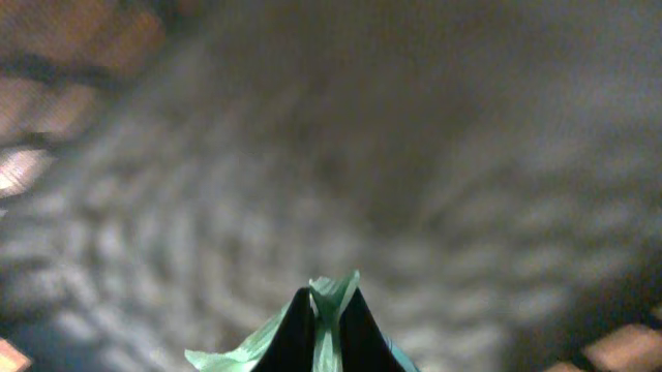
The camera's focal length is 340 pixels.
> Which of these is closer to the viewer: the point at (418, 39) or the point at (622, 260)?
the point at (418, 39)
> What depth would a depth sensor at the camera report for the point at (107, 79)?
15.3 cm
> What's the distance to the point at (187, 309) from the camera position?
18.5 cm
> Depth estimate for the point at (541, 50), please.
14.3 cm
> what's the real distance the point at (622, 260) to the point at (366, 344)
17.3 cm
> camera to the point at (584, 311) distance pls
16.9 cm
